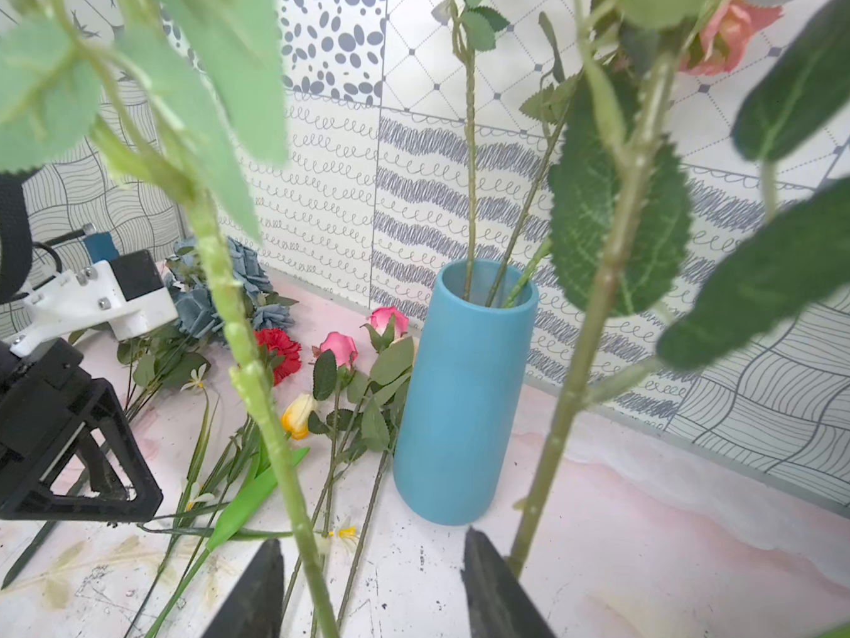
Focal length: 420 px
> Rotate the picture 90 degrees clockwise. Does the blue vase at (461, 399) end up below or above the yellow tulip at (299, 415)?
below
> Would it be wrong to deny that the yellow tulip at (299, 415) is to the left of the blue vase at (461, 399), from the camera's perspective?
yes
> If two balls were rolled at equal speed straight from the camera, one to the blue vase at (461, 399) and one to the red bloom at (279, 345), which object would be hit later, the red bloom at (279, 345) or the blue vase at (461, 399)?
the red bloom
